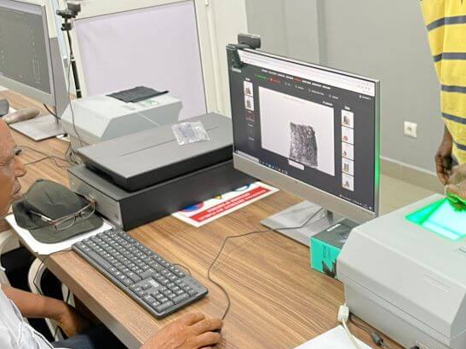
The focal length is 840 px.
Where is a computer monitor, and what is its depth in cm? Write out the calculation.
Position in the image: (306, 137)
Opposite edges: (250, 48), (358, 220)
Size in pixels = √((358 − 250)² + (220 − 48)²) = 203 px
True size ≈ 44.8 cm
Depth = focal length × true size / size in pixels = 840 × 44.8 / 203 = 185.4 cm
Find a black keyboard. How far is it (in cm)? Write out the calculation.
Position in the image: (140, 272)
Opposite edges: (80, 241), (195, 300)
Size in pixels = √((195 − 80)² + (300 − 241)²) = 129 px
True size ≈ 27.5 cm
Depth = focal length × true size / size in pixels = 840 × 27.5 / 129 = 179.1 cm
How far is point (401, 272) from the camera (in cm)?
147.2
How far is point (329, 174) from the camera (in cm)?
181.9
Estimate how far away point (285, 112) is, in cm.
187.6
